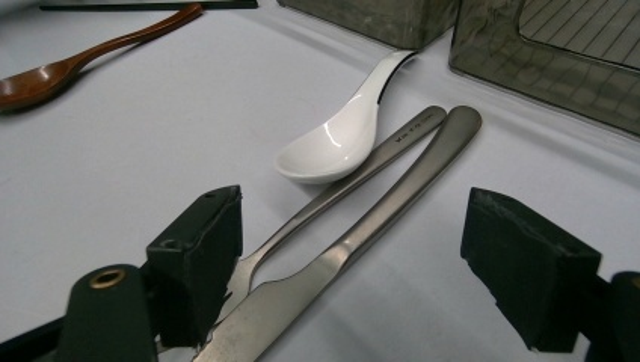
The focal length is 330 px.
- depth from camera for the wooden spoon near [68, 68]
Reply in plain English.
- The wooden spoon near [68, 68] lies at roughly 9.4 inches from the camera.
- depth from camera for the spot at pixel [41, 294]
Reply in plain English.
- The spot at pixel [41, 294] lies at roughly 5.6 inches from the camera.
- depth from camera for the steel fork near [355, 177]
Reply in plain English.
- The steel fork near [355, 177] lies at roughly 6.2 inches from the camera.
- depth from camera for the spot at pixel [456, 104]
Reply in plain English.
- The spot at pixel [456, 104] lies at roughly 7.2 inches from the camera.
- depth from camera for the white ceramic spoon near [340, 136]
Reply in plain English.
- The white ceramic spoon near [340, 136] lies at roughly 6.7 inches from the camera.
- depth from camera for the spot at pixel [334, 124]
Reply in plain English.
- The spot at pixel [334, 124] lies at roughly 7.0 inches from the camera.
